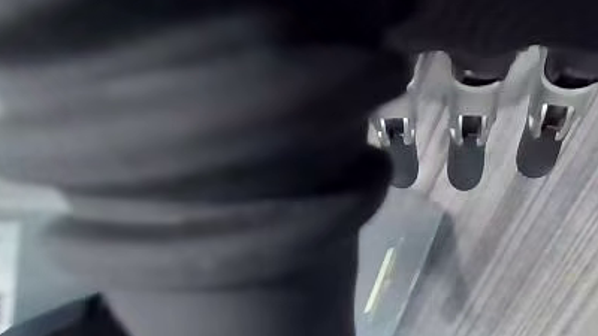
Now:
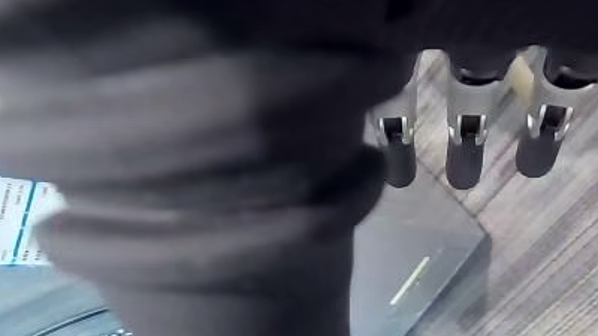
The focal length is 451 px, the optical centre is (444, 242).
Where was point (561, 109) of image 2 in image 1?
on the gripper
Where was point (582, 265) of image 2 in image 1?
[556, 212]
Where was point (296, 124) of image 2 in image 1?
on the gripper
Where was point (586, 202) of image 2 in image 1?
hidden
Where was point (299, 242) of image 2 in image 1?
on the gripper
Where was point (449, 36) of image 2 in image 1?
on the gripper
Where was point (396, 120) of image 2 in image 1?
on the gripper
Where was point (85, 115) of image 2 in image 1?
on the gripper
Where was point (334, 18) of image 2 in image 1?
on the gripper
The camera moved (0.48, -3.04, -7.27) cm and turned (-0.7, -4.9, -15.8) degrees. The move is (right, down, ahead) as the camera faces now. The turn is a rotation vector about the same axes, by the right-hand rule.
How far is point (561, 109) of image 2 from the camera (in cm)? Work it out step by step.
In image 1: it moves with the camera, so can't triangulate
Depth by eye ≈ 15.0 cm
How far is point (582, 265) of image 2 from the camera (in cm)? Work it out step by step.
In image 1: (556, 212)
Lens distortion: small
Without the rotation = (556, 212) rotated by (0.7, 4.9, 15.8) degrees = (602, 244)
Parallax in y = 244 - 265 = -21 px
Pixels from centre = 244 - 242 = 2 px
Depth = (focal length × move down - pixels from centre × move ahead) / parallax = (451 × (-3.04) - 2 × (-7.27)) / (-21) = (-1371.04 - (-14.54)) / (-21) = -1356.5 / (-21) = 64.6 cm
